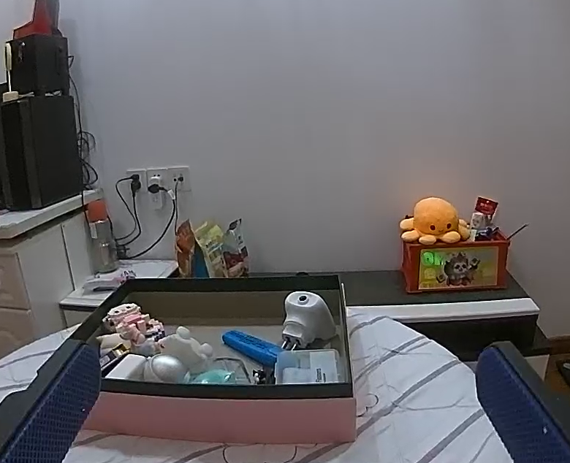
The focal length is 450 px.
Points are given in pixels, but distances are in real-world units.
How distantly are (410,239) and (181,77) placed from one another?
940mm

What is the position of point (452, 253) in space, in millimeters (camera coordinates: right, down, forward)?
(505, 69, 1295)

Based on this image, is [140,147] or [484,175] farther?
[140,147]

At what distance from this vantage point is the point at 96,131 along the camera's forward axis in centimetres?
157.0

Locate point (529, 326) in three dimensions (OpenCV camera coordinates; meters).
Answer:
(0.712, 0.281, 1.160)

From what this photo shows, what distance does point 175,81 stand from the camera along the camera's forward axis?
4.881 ft

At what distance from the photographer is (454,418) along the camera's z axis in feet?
1.129

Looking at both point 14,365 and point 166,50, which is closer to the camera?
point 14,365

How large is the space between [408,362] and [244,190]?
3.868 ft

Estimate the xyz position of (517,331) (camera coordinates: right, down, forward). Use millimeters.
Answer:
(677, 298, 1174)

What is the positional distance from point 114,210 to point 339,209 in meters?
0.839

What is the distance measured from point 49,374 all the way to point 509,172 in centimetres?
159.1

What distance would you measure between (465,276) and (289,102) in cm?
80.0

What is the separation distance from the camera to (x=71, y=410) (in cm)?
8.4

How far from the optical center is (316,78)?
1429 millimetres

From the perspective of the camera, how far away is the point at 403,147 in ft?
4.757

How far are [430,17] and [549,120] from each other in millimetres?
548

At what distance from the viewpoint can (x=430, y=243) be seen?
128.3cm

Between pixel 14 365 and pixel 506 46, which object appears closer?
pixel 14 365

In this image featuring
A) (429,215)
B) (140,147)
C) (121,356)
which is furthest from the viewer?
(140,147)

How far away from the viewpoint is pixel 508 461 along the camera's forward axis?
28.4 cm

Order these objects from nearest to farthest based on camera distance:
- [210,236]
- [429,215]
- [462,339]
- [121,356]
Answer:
[121,356]
[462,339]
[429,215]
[210,236]

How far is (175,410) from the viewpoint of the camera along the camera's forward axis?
1.124 ft
